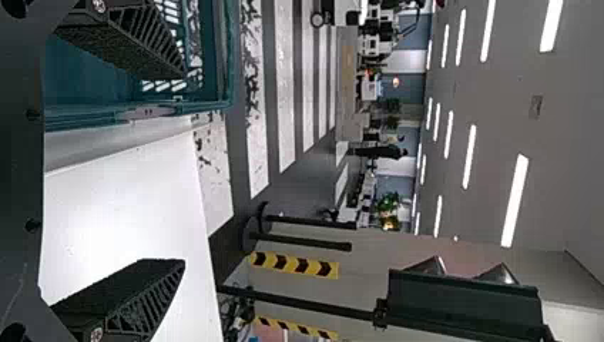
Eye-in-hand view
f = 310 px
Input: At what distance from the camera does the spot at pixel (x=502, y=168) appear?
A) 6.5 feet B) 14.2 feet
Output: B
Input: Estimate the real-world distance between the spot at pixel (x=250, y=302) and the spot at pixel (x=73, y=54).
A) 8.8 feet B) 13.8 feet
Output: A
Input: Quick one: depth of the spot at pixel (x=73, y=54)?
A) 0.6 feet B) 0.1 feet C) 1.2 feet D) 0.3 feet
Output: C
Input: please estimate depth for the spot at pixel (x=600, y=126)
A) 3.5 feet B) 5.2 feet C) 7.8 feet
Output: C
